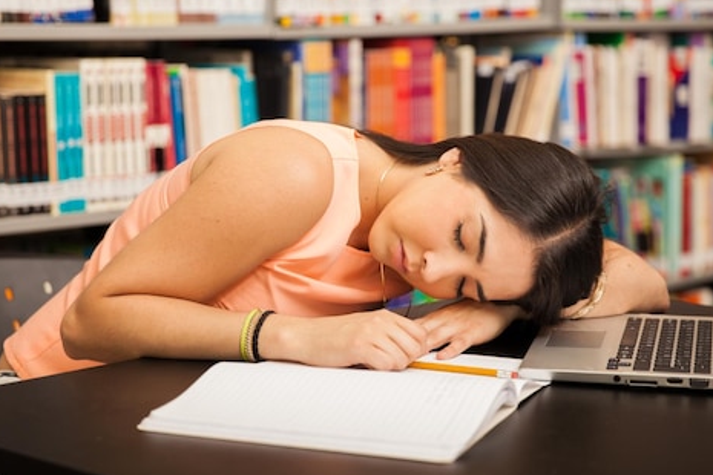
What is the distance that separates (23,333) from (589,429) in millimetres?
839

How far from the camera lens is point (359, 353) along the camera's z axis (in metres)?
1.32

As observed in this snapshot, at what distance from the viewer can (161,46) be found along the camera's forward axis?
288cm

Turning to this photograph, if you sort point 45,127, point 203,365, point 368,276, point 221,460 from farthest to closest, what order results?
1. point 45,127
2. point 368,276
3. point 203,365
4. point 221,460

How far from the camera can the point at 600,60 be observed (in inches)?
139

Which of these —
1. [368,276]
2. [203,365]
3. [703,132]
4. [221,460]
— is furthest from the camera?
[703,132]

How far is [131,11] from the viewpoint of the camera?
8.33 ft

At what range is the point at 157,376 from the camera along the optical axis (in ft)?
4.42

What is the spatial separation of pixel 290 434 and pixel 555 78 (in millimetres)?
2412

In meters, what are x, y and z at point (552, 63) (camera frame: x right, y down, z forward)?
(0.53, -0.47, 3.34)

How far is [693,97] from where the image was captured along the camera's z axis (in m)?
3.81

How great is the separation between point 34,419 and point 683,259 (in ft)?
9.69

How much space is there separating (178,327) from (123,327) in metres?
0.08

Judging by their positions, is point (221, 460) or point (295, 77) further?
point (295, 77)

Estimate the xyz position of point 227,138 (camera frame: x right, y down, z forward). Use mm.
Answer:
(-161, -124, 1548)

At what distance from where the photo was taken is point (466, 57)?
3157mm

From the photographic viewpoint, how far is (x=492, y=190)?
4.72 ft

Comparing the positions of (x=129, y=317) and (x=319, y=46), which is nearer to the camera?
(x=129, y=317)

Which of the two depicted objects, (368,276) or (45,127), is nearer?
(368,276)

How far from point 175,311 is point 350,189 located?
0.94 feet

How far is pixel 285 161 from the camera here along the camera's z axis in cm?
147

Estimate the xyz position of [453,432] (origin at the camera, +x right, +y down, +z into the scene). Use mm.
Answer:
(86, 173, 1088)

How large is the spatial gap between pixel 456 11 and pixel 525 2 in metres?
0.26
